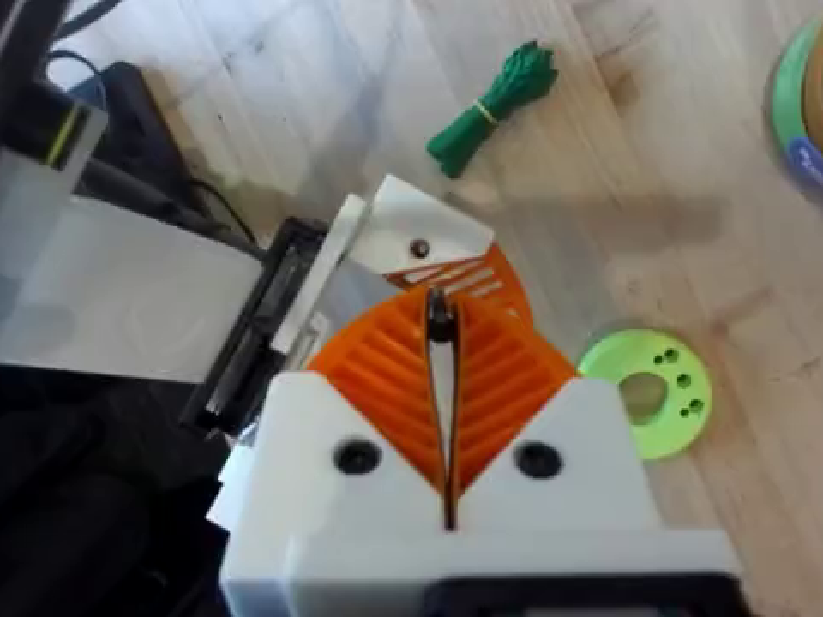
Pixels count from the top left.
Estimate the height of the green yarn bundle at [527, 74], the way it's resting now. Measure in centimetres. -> Approximately 2.9 centimeters.
